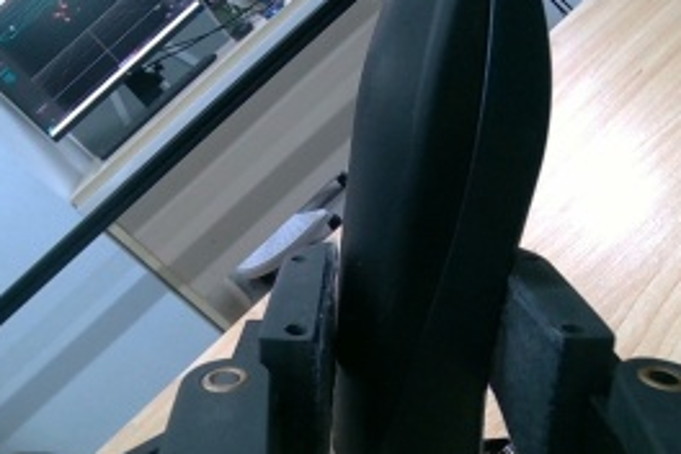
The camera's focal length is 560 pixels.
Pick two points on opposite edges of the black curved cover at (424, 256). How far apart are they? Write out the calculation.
Physical size ≈ 2.7 cm
Opposite edges: (343, 247), (510, 266)
Size in the image = sqrt((510 - 343)^2 + (266 - 247)^2) = 168 px
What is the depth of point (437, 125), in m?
0.077
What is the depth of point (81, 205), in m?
1.324
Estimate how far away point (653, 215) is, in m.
0.316
